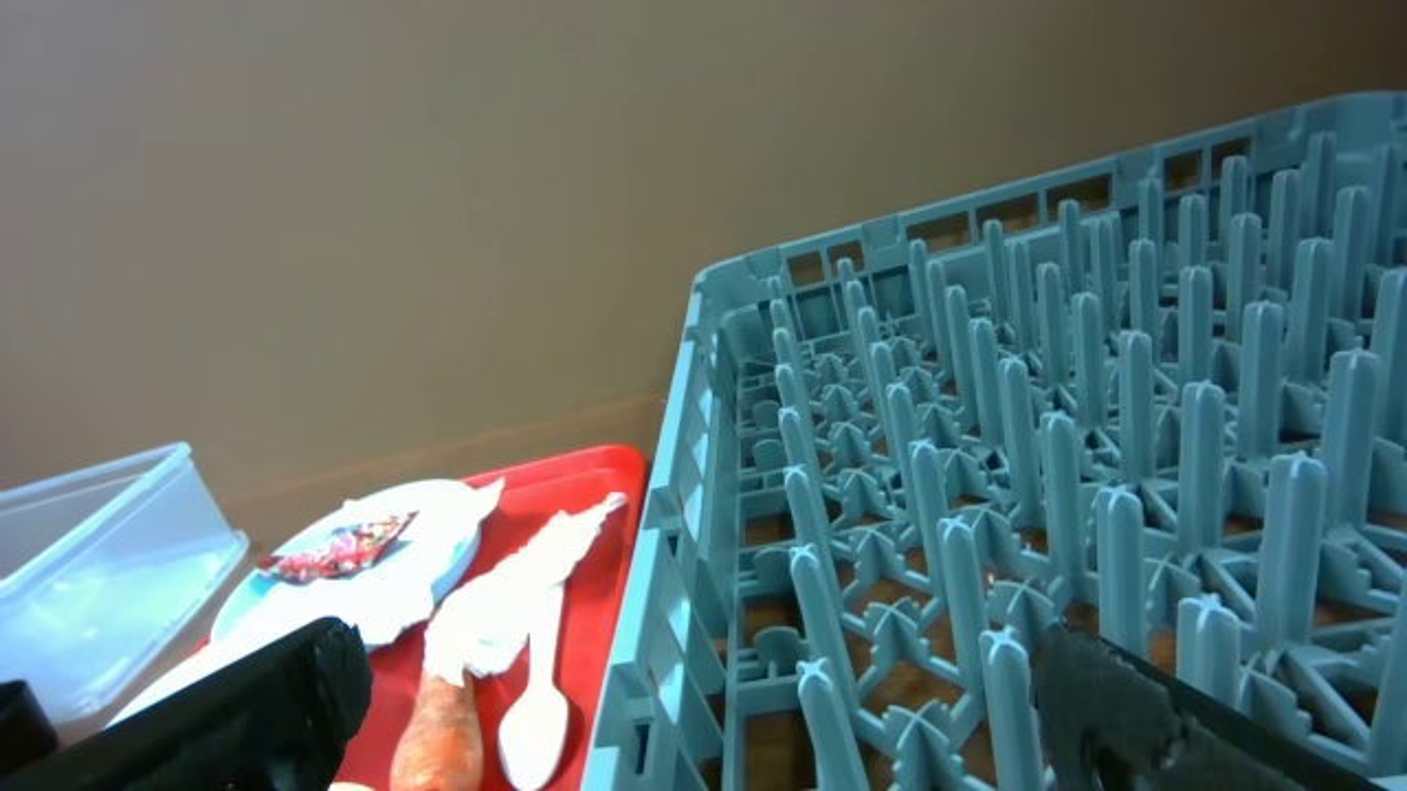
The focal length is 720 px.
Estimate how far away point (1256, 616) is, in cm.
25.5
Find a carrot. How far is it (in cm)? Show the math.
Location: (442, 737)
Edge pixels: (405, 731), (480, 731)
Size in the image = 480 - 405 = 75 px
Actual size ≈ 3.1 cm
Depth = focal length · actual size / size in the image = 720 · 3.1 / 75 = 29.8 cm
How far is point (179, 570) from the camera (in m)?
0.537
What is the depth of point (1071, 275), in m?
0.495
